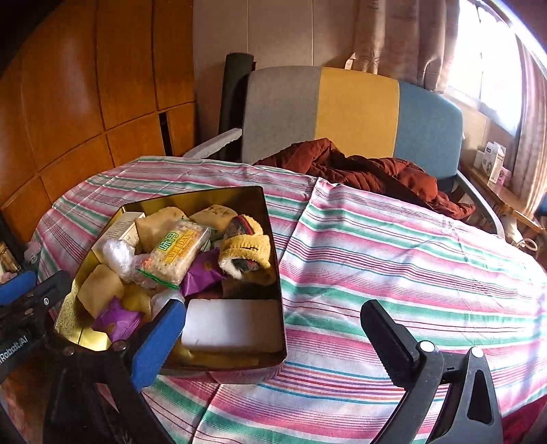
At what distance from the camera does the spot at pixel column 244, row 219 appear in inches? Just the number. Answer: 9.1
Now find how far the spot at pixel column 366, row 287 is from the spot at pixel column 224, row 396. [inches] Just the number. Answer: 8.3
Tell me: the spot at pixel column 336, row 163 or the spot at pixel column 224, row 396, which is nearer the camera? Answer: spot at pixel column 224, row 396
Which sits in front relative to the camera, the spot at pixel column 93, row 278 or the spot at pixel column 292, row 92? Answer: spot at pixel column 93, row 278
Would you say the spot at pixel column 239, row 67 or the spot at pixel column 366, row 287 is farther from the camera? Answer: spot at pixel column 239, row 67
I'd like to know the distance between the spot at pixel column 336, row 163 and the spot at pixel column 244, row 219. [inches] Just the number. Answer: 18.5
